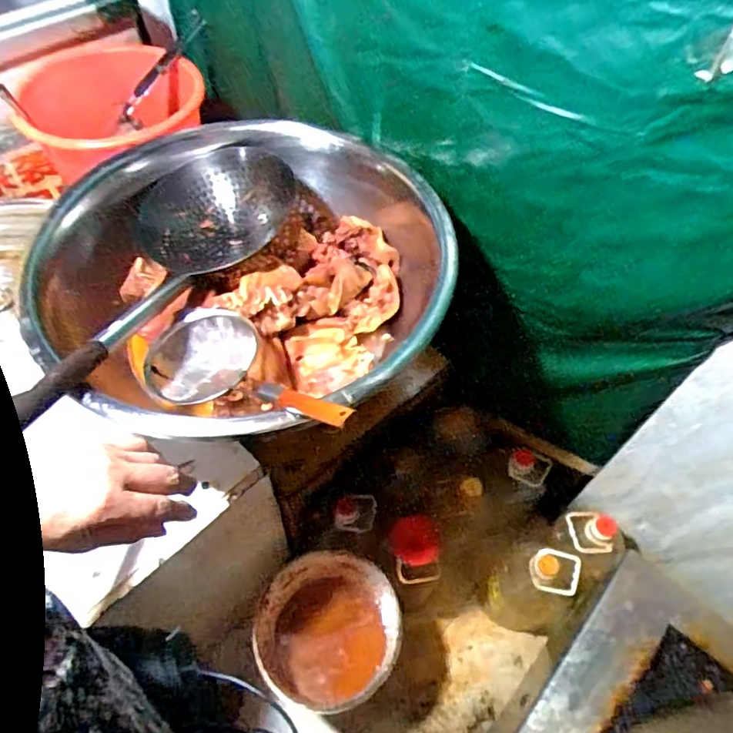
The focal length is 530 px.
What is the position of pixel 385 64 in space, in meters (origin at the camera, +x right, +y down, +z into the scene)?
(0.033, -0.532, 0.937)

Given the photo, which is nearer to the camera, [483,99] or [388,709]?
[483,99]

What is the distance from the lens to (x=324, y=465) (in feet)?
3.344

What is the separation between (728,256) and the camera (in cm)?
72.8

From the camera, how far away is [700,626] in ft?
3.270

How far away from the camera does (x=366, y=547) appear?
117.0 cm

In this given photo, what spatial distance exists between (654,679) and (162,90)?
1527 millimetres

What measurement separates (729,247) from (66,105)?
139.8cm

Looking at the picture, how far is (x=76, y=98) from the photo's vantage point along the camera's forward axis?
1.266m

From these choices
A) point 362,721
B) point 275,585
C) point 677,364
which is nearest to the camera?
point 677,364

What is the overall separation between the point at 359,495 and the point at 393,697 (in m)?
0.541

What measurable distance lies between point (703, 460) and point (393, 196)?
786 millimetres

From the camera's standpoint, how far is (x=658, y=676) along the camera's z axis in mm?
907

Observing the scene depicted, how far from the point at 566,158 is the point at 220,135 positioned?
648mm

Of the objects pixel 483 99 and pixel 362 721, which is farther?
pixel 362 721

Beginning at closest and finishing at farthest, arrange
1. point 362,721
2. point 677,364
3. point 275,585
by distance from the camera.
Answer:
point 677,364
point 275,585
point 362,721

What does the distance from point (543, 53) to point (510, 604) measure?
1.092 meters

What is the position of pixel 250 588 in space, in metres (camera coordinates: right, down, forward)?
(-0.221, 0.424, 1.014)

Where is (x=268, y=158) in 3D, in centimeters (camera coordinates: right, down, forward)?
(-19.5, -41.2, 105.6)

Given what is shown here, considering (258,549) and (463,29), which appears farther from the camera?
(258,549)

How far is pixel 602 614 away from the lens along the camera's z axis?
3.152 ft

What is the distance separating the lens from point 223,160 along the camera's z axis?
1052 millimetres

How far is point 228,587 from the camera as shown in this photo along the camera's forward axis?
0.966m
